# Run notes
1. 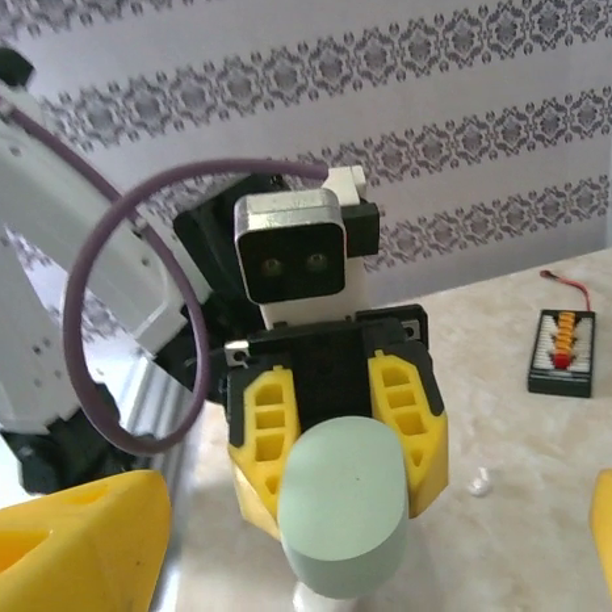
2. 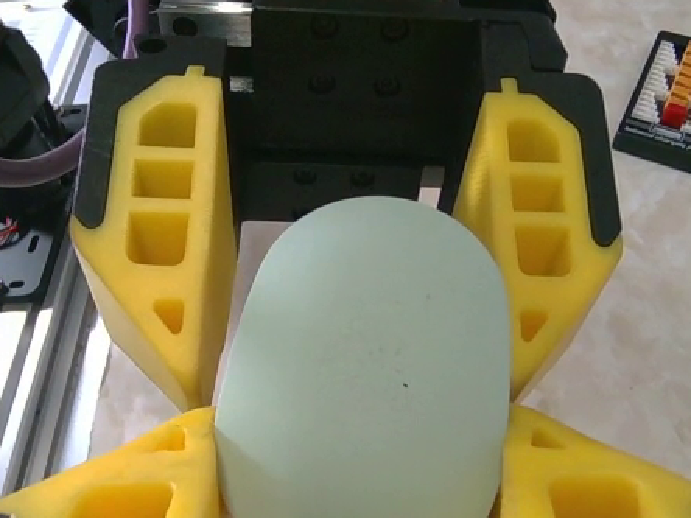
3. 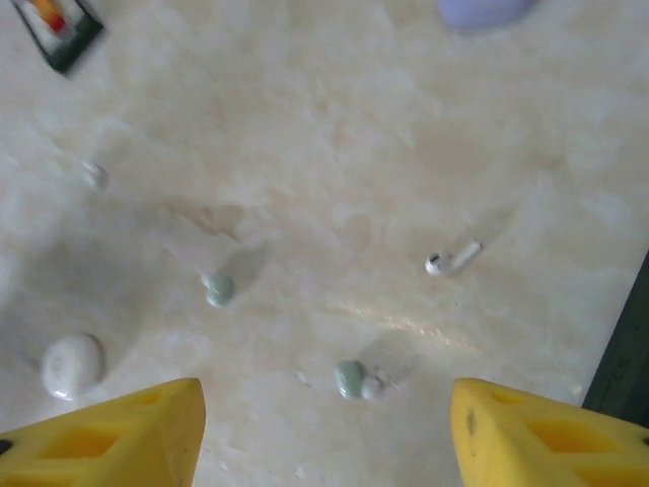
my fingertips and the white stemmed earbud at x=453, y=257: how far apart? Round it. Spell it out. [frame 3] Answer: sixteen centimetres
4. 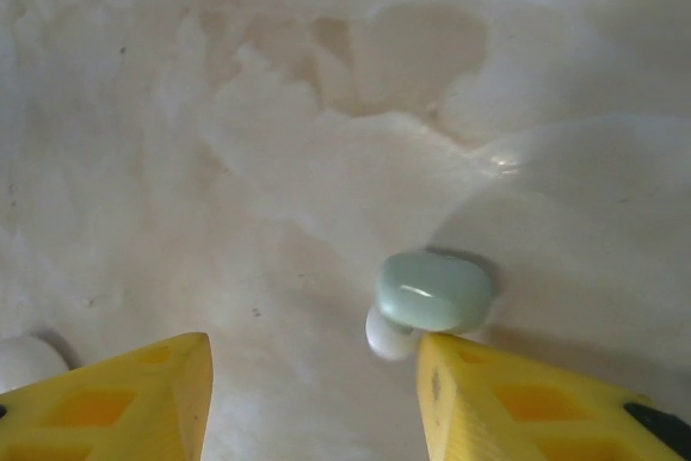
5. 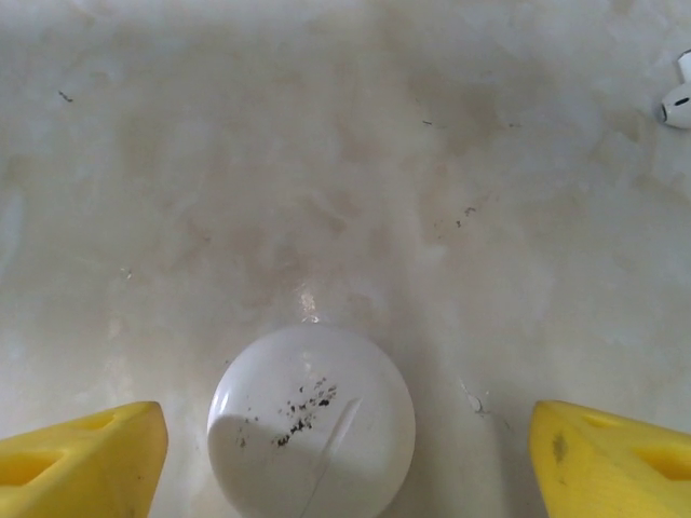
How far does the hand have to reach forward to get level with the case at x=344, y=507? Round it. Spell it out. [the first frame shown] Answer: four centimetres
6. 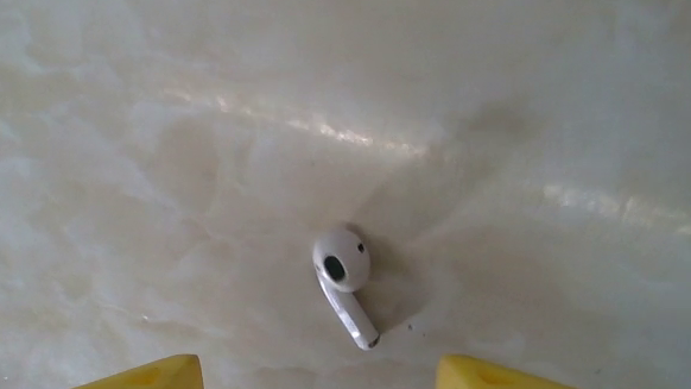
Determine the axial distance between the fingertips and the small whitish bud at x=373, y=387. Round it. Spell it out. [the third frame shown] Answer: ten centimetres
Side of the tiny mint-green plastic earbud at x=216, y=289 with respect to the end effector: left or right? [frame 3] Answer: left
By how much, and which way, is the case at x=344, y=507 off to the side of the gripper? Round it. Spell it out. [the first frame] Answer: left: one centimetre
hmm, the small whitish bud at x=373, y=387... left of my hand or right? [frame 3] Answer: right
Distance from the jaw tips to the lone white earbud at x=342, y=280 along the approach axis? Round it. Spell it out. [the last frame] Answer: two centimetres
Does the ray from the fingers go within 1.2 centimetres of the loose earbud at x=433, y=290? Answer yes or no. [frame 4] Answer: no
